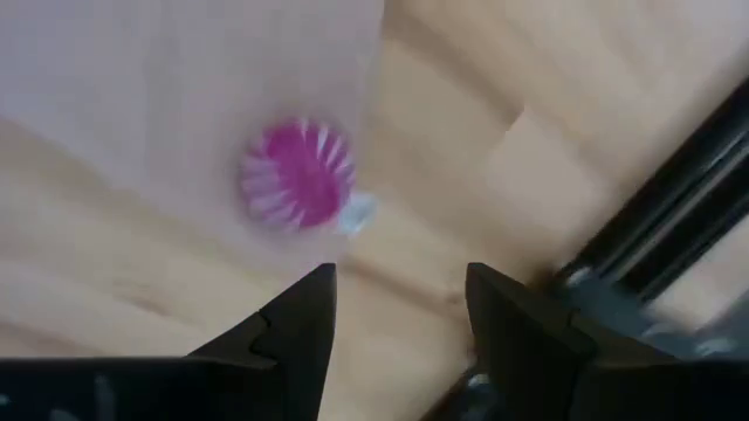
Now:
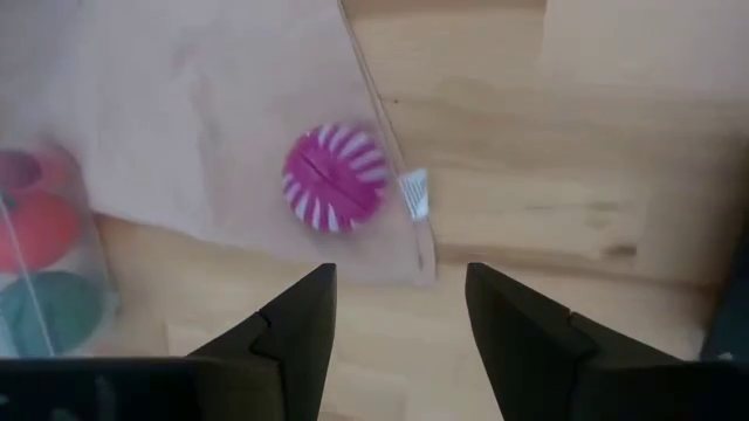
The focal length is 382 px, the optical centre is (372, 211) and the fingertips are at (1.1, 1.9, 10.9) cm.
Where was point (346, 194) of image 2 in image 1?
[314, 201]
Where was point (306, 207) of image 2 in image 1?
[277, 202]
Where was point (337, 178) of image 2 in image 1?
[319, 185]
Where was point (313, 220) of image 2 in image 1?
[273, 215]
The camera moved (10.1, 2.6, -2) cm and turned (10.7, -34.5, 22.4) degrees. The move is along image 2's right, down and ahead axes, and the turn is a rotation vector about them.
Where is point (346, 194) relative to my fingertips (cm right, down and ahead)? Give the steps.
Same point in image 1: (314, 201)
Lens distortion: small
Without the rotation = (314, 201) rotated by (-10.7, 34.5, -22.4) degrees = (569, 252)
Disparity in x = 569 - 346 = 223 px
Pixels from centre = 569 - 372 = 197 px
Depth = (focal length * move right - pixels from centre * move ahead) / disparity = (382 * 10.1 - 197 * (-2)) / 223 = (3858.2 - (-394)) / 223 = 4252.2 / 223 = 19.1 cm
Right of the camera = (x - centre x) * depth / focal length = (346 - 372) * 19.1 / 382 = -1.3 cm
Down from the camera = (y - centre y) * depth / focal length = (194 - 211) * 19.1 / 382 = -0.9 cm
Offset = (right, down, depth) - fingertips = (-1.3, -0.9, 19.1) - (1.1, 1.9, 10.9) = (-2.4, -2.8, 8.2) cm
Between the fingers? no
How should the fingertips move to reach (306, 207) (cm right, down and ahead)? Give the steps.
Same point in image 1: (277, 202)
Lens distortion: small
Without the rotation = (277, 202) rotated by (-10.7, 34.5, -22.4) degrees = (529, 267)
Disparity in x = 529 - 306 = 223 px
Pixels from centre = 529 - 372 = 157 px
Depth = (focal length * move right - pixels from centre * move ahead) / disparity = (382 * 10.1 - 157 * (-2)) / 223 = (3858.2 - (-314)) / 223 = 4172.2 / 223 = 18.7 cm
Right of the camera = (x - centre x) * depth / focal length = (306 - 372) * 18.7 / 382 = -3.2 cm
Down from the camera = (y - centre y) * depth / focal length = (207 - 211) * 18.7 / 382 = -0.2 cm
Offset = (right, down, depth) - fingertips = (-3.2, -0.2, 18.7) - (1.1, 1.9, 10.9) = (-4.3, -2.1, 7.8) cm
Between the fingers? no
